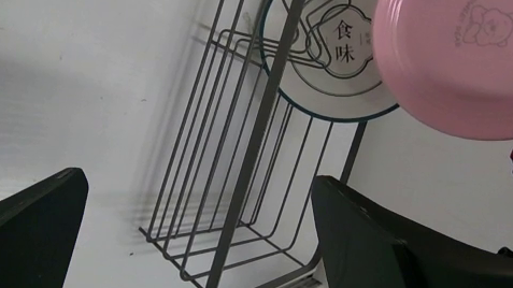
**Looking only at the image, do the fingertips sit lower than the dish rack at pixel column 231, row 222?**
No

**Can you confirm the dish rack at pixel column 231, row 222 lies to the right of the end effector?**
Yes

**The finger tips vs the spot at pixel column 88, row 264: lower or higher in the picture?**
Higher

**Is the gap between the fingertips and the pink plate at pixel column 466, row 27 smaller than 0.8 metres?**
Yes

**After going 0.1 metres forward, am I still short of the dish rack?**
No

